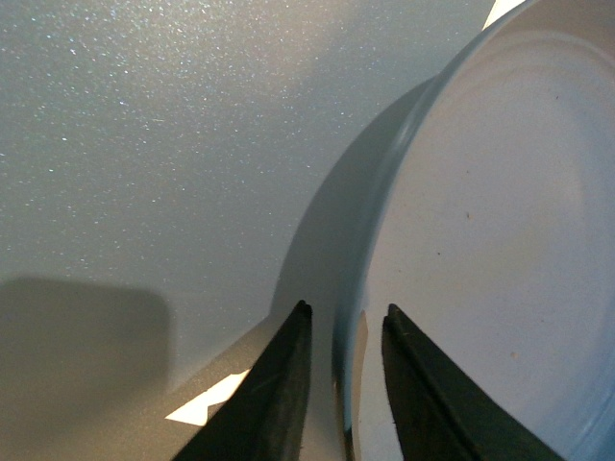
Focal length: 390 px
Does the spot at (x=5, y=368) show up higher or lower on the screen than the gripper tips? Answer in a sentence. The spot at (x=5, y=368) is lower in the photo.
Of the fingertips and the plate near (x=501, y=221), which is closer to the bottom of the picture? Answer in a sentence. The fingertips are closer to the bottom edge than the plate near (x=501, y=221).
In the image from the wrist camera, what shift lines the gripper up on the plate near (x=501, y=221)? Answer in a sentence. Adjust 6.1 cm to the right and 0.5 cm up.
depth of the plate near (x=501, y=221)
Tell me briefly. About 13.7 cm.
